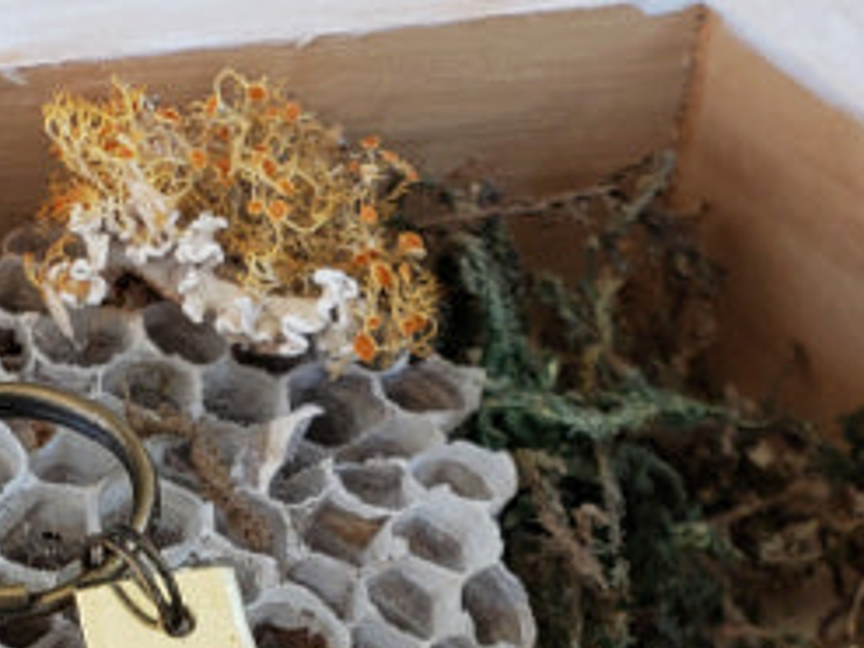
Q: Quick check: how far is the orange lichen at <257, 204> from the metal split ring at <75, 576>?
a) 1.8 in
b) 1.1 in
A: a
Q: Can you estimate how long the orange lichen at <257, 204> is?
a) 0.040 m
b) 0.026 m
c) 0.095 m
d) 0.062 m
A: a
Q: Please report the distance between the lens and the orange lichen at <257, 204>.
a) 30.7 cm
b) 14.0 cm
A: a
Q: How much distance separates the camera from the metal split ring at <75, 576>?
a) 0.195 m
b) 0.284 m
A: b
